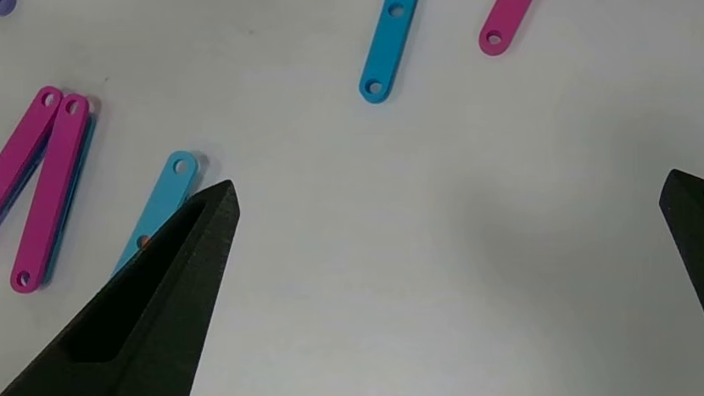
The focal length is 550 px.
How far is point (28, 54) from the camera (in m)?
0.380
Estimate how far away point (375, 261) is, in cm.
31.3
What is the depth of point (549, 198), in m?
0.303
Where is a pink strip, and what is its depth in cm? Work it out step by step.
Position in the image: (74, 112)
Endpoints: (23, 292), (79, 95)
Span in the image = √((79 - 23)² + (292 - 95)²) = 205 px
Physical span ≈ 12.8 cm
Depth = focal length × physical span / span in the image = 550 × 12.8 / 205 = 34.3 cm
